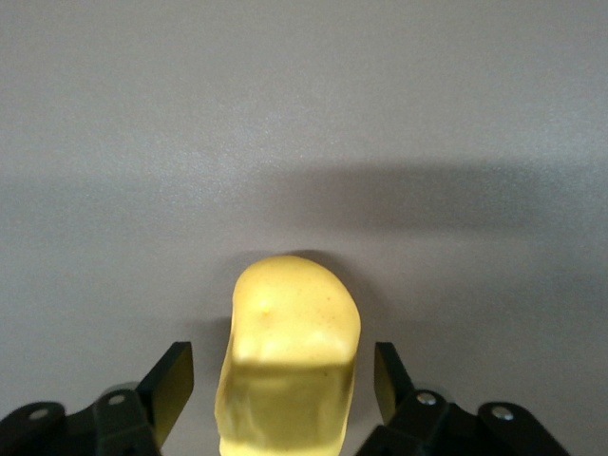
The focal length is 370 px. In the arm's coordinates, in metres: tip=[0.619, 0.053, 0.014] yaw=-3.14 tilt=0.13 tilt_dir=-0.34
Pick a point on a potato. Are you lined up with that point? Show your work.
Potato: pixel (288, 356)
Spot straight below the gripper: (283, 371)
Gap right in the image: about 0.009 m
Gap up in the image: about 0.020 m
Image right, in the arm's axes = (cos(yaw), sin(yaw)) = (cos(-3.14), sin(-3.14)) = (-1.000, -0.002)
Image up, in the arm's axes = (-sin(yaw), cos(yaw)) = (0.002, -1.000)
Move = gap right * image right + gap up * image up = 0.009 * (-1.000, -0.002) + 0.020 * (0.002, -1.000) = (-0.009, -0.020) m
Target = tip + move = (0.619, 0.053) + (-0.009, -0.020) = (0.610, 0.033) m
Distance to move = sqrt((-0.009)^2 + (-0.020)^2) = 0.022 m
Lined up (within 0.02 m)? 0.022 >= 0.02, so no
